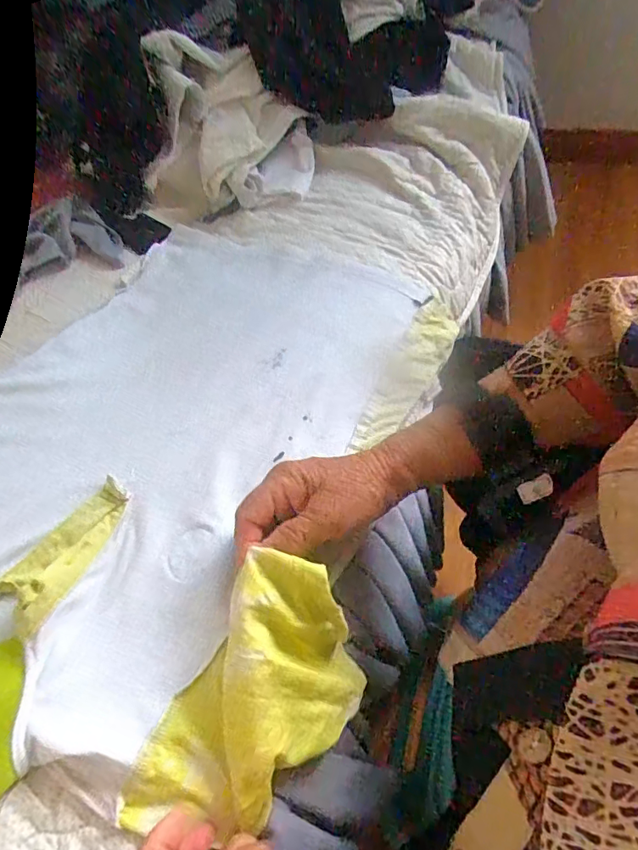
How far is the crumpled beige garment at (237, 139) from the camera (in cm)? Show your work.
Endpoints: (171, 29), (171, 226)
True size ≈ 24.5 cm
Apparent size = 226 − 29 = 197 px
Focal length ≈ 490 px
Distance = focal length × true size / apparent size = 490 × 24.5 / 197 = 60.9 cm
